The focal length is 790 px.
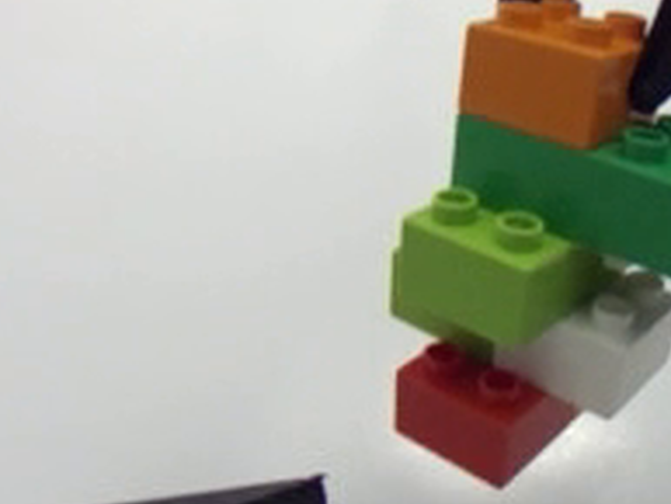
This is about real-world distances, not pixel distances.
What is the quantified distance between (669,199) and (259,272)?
0.212m

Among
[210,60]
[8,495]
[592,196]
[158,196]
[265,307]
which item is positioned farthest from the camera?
[210,60]

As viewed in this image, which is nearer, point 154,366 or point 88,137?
point 154,366

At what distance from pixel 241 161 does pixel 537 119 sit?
245 mm

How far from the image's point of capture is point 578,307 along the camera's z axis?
0.157 meters

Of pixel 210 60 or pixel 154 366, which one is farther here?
pixel 210 60

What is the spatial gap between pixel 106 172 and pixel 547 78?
275mm

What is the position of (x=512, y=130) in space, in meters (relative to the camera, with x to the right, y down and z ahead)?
(0.034, -0.024, 0.150)

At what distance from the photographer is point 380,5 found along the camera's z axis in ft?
1.624

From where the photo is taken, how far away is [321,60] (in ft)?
1.450

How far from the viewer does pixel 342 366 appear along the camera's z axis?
0.943ft

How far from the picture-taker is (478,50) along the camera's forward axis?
150mm

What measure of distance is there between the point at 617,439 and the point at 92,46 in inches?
14.62

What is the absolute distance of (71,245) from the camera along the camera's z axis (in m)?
0.335

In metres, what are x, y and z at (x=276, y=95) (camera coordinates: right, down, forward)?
(-0.034, -0.082, 0.417)

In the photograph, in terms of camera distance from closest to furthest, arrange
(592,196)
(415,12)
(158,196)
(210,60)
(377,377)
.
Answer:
(592,196) < (377,377) < (158,196) < (210,60) < (415,12)

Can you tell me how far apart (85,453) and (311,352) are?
9.2 centimetres

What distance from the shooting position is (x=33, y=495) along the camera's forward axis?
24.9cm

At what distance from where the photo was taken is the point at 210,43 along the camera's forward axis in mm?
458

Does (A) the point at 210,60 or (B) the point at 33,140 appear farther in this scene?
(A) the point at 210,60

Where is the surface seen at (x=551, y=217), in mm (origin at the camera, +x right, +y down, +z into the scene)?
(42, -7, 150)

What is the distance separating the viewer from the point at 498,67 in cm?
14.8
